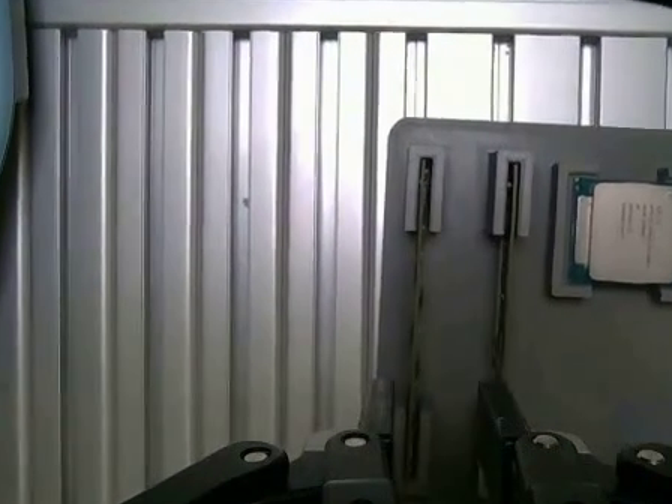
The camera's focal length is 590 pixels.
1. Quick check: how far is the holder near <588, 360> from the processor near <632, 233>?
6 cm
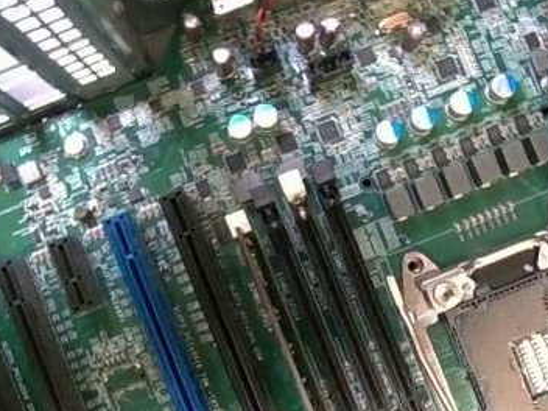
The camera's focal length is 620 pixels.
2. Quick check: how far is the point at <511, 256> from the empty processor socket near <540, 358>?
4 cm
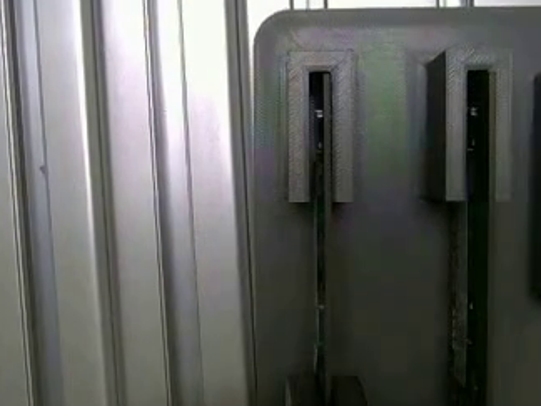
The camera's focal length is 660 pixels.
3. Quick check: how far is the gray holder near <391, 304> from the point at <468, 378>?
3 cm
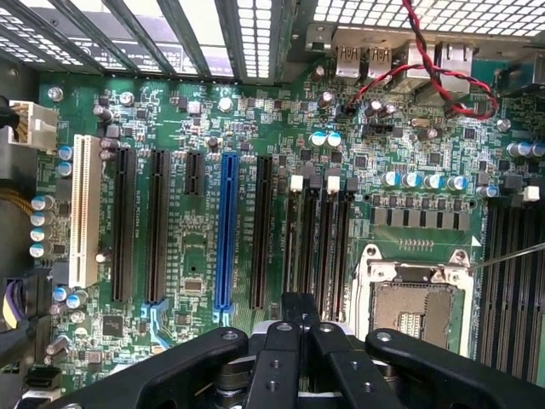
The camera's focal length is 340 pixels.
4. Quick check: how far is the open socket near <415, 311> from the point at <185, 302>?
14 cm
